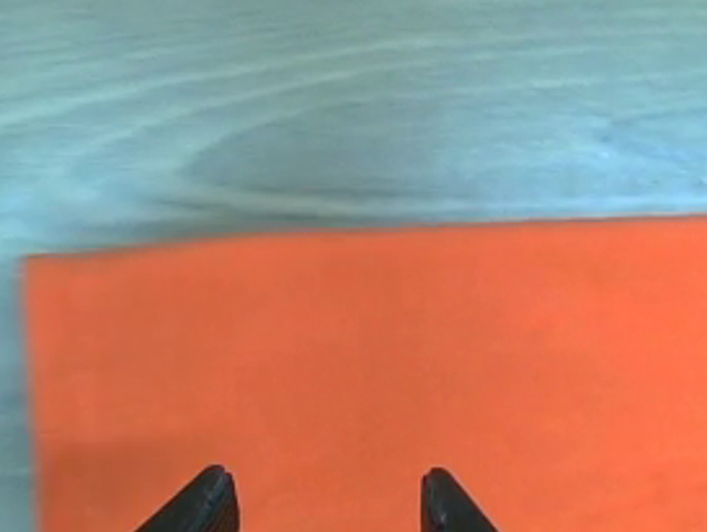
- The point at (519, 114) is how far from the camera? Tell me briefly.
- Approximately 23.6 cm.
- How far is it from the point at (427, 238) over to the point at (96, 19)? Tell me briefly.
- Around 8.6 cm.
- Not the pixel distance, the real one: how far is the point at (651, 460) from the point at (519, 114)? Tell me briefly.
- approx 8.8 cm
